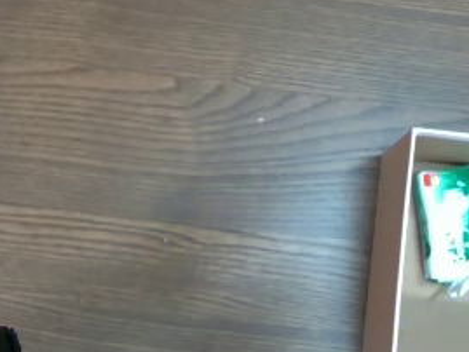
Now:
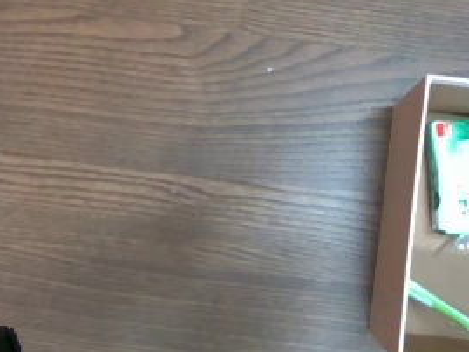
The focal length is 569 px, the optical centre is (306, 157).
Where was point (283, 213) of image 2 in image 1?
[274, 261]
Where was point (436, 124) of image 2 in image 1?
[423, 174]
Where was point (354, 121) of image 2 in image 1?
[344, 169]
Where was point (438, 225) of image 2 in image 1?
[430, 274]
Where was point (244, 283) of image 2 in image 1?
[235, 332]
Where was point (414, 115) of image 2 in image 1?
[400, 166]
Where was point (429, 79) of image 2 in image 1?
[415, 131]
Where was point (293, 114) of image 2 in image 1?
[284, 163]
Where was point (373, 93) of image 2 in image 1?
[362, 142]
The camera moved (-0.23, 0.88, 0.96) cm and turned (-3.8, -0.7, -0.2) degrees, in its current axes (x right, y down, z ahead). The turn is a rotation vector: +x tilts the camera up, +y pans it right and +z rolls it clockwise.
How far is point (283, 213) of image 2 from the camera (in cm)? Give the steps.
In image 1: (274, 261)
Lens distortion: small
Corrected for the turn = (274, 261) rotated by (3.8, 0.7, 0.2) degrees = (281, 222)
Parallax in y = 222 - 213 = 9 px, too small to triangulate
Depth by eye ~ 45.3 cm
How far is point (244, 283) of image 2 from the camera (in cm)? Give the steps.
In image 1: (235, 332)
Lens distortion: small
Corrected for the turn = (235, 332) rotated by (3.8, 0.7, 0.2) degrees = (243, 291)
Parallax in y = 291 - 283 = 8 px, too small to triangulate
Depth by eye ~ 44.5 cm
